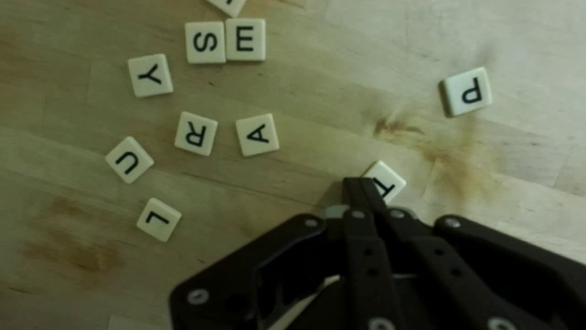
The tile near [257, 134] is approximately 2.0 cm in width.
